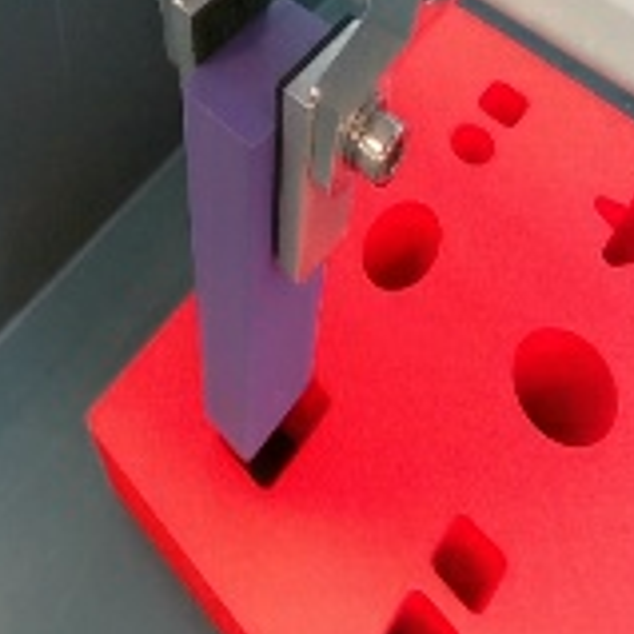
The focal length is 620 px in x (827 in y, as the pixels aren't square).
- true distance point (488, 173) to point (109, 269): 17.4 centimeters
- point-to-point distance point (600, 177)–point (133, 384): 19.8 centimeters
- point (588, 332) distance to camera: 23.9 centimeters
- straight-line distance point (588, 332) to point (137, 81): 21.2 centimeters
